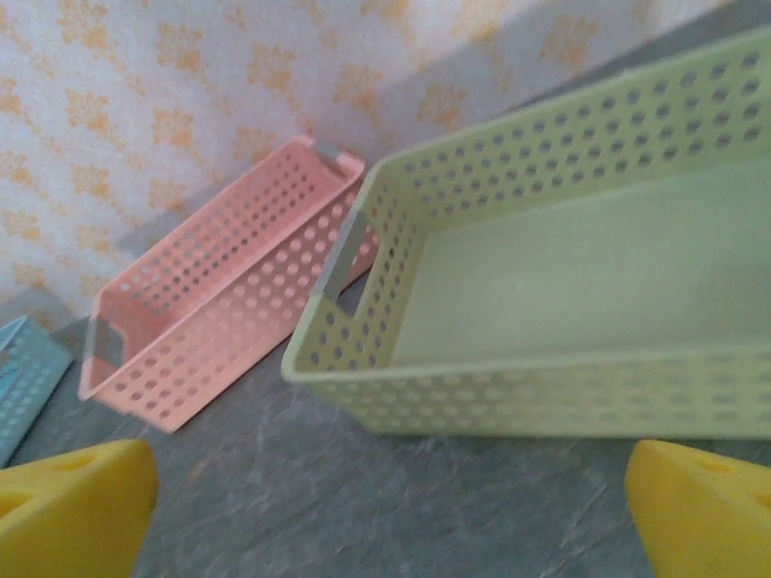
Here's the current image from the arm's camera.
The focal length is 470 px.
Q: If you push the grey strip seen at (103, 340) sideways from its right side, as seen from the camera, does it move toward the gripper or away from the gripper?
A. toward the gripper B. away from the gripper
A: B. away from the gripper
Q: If only the right half of the picture were kept, would the grey strip be cropped out?
A. yes B. no
A: A. yes
